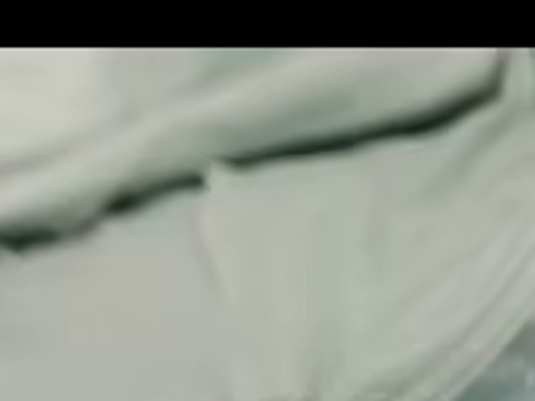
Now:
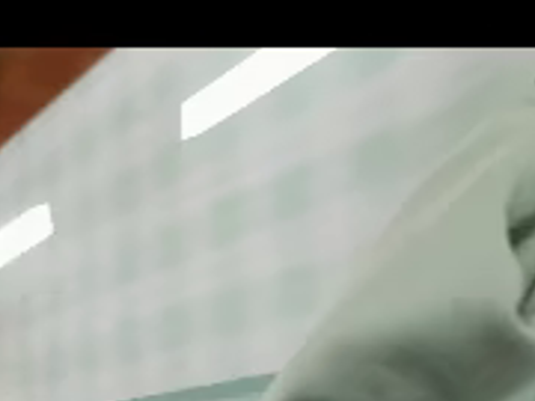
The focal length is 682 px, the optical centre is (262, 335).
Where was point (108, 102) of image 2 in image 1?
out of view
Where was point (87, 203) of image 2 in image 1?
out of view
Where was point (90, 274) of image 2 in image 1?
out of view
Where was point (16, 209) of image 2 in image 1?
out of view
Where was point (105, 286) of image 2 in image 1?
out of view
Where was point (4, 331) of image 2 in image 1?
out of view
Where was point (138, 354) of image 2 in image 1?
out of view
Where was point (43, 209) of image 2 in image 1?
out of view
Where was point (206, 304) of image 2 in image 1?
out of view
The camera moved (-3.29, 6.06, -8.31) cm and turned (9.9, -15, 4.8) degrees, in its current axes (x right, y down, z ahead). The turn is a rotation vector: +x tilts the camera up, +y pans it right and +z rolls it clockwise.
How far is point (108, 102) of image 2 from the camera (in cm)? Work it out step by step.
In image 1: out of view, so can't triangulate
Estimated depth ≈ 72.5 cm
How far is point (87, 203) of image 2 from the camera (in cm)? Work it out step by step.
In image 1: out of view, so can't triangulate
Estimated depth ≈ 75.2 cm
